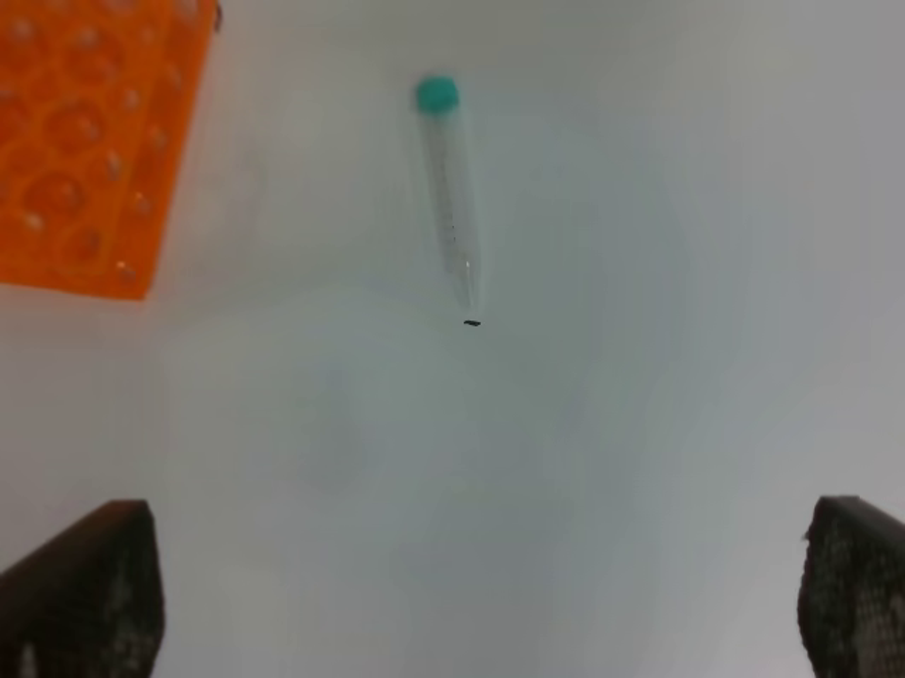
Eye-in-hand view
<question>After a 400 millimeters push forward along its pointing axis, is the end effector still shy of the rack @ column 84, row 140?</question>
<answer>no</answer>
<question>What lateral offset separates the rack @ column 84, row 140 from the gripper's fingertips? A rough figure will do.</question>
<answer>left 0.17 meters</answer>
